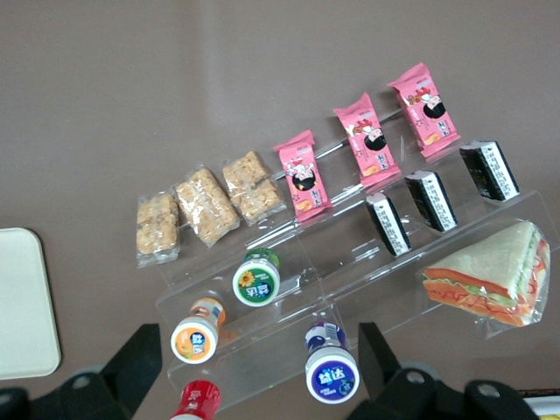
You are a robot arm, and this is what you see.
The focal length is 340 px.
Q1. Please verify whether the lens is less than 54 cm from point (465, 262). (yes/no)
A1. yes

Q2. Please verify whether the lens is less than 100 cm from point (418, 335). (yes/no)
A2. yes

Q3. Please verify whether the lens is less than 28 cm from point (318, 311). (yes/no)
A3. no

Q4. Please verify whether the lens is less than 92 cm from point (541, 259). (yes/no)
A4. yes

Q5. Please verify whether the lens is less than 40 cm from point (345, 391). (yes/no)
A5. yes

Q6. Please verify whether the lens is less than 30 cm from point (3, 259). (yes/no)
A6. no

